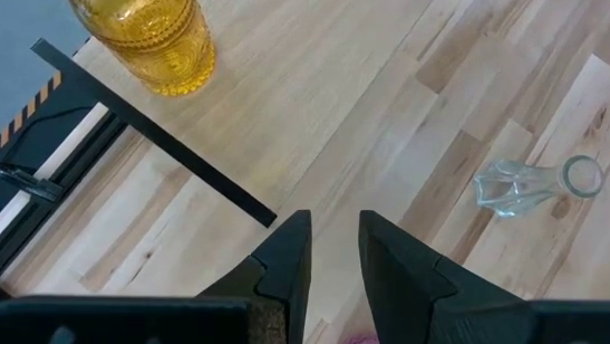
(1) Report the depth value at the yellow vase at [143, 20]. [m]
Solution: 0.188 m
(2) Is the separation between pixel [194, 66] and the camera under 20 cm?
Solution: No
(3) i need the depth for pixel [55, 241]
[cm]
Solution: 39.4 cm
